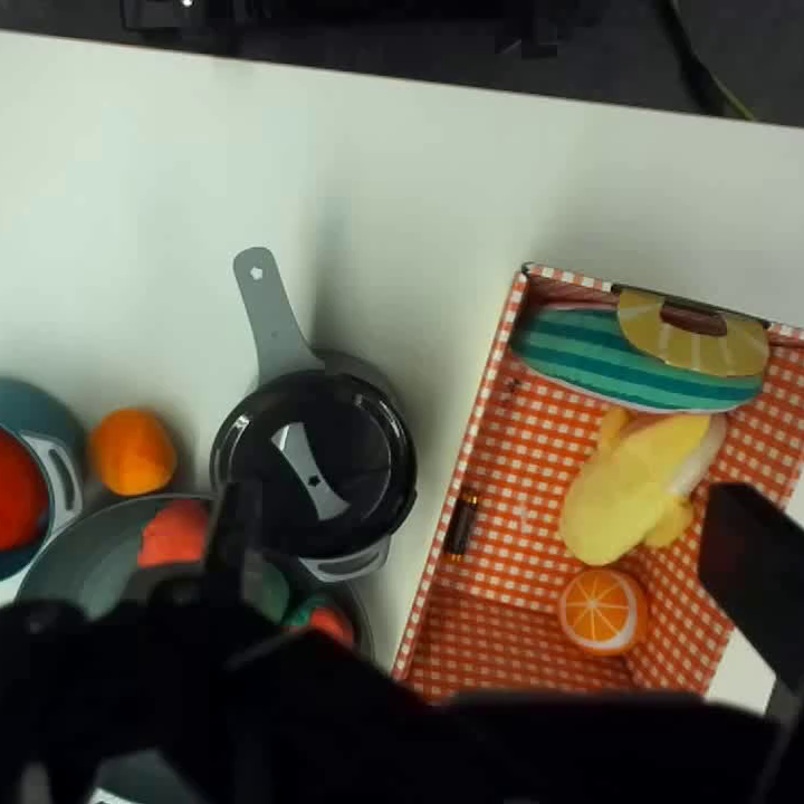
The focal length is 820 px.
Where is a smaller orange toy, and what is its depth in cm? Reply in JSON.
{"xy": [130, 444], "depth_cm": 50.9}
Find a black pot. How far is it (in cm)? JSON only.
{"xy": [313, 437], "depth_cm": 45.0}
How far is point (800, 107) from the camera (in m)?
1.23
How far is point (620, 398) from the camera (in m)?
0.43
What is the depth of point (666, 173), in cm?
49.1
